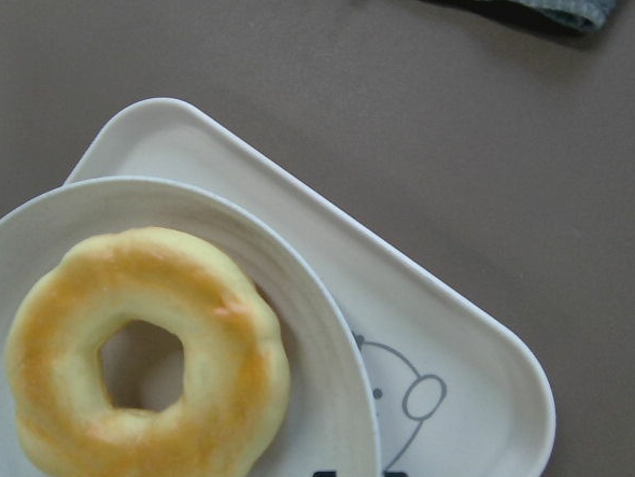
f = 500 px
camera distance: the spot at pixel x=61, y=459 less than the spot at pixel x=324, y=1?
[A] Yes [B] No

[A] Yes

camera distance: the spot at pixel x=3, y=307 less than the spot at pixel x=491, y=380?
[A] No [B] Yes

[A] No

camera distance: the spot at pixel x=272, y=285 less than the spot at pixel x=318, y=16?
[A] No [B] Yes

[B] Yes

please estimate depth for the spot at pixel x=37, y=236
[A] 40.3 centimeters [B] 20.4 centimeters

[B] 20.4 centimeters

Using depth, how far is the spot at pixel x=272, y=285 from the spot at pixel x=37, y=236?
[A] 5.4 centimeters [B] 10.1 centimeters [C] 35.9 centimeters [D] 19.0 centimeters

[B] 10.1 centimeters

